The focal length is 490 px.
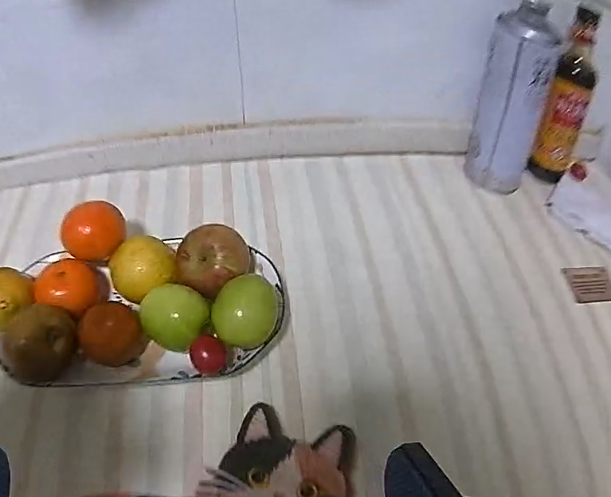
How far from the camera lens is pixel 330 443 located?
0.367 metres

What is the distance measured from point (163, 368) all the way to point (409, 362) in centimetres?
21.4

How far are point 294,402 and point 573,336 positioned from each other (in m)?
0.301

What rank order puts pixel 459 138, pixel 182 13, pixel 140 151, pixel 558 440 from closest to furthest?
pixel 558 440
pixel 182 13
pixel 140 151
pixel 459 138

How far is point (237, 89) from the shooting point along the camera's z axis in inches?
21.56

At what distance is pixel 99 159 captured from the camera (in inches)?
22.29

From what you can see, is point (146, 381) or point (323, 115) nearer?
point (146, 381)

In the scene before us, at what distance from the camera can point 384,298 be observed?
1.542 feet

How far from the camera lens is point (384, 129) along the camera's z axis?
607 millimetres

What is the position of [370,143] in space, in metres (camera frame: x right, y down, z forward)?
(0.086, -0.132, 0.618)

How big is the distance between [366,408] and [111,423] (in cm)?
21.2

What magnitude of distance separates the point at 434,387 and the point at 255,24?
1.310ft

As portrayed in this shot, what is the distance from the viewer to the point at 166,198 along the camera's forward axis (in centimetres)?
55.4

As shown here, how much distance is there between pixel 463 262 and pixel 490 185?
0.456 ft

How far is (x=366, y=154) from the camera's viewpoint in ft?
2.061

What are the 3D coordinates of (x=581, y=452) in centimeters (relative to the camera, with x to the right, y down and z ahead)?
(25.9, 16.7, 36.7)

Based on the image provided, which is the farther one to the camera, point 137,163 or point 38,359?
point 137,163

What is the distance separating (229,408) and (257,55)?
1.221 ft

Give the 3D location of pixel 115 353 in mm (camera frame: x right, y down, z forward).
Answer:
(-150, 83, 364)

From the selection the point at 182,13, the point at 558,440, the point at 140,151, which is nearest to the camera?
the point at 558,440

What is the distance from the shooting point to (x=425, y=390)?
1.328ft

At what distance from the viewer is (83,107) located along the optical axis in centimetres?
52.2

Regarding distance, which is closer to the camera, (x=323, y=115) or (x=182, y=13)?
(x=182, y=13)
